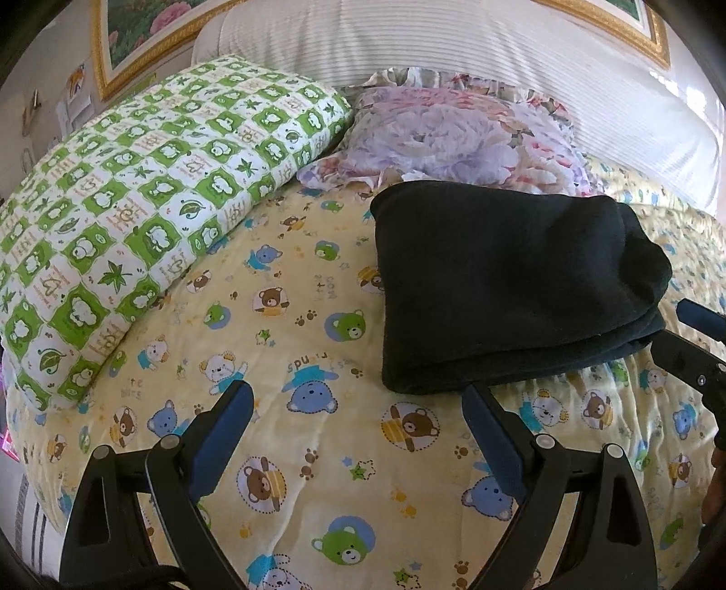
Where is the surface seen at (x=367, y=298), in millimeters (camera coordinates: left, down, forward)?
(-8, -5, 205)

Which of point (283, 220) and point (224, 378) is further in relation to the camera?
point (283, 220)

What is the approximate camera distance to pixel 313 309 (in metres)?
0.200

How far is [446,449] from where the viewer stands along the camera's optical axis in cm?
12.5

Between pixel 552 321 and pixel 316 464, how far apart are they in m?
0.143

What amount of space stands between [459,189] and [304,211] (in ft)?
0.594

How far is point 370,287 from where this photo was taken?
0.214 m

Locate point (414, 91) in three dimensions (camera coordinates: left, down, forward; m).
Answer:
(-0.093, -0.342, 0.346)

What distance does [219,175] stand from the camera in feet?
0.827

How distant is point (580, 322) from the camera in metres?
0.119

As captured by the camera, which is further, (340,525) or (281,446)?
(281,446)

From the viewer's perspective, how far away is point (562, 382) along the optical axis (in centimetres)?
14.3

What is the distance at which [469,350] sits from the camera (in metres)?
0.120

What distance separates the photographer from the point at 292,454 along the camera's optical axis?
128 mm

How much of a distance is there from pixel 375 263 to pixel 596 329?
0.175 meters

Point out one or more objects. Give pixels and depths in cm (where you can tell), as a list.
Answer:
- yellow bear-print bedspread (317,476): 12.0 cm
- green-and-white checked pillow (135,209): 18.6 cm
- white striped headboard (453,54)
- floral ruffled pillow (458,135): 29.1 cm
- black pants (507,282): 13.4 cm

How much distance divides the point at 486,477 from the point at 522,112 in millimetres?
468

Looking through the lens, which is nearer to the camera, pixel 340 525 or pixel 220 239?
pixel 340 525
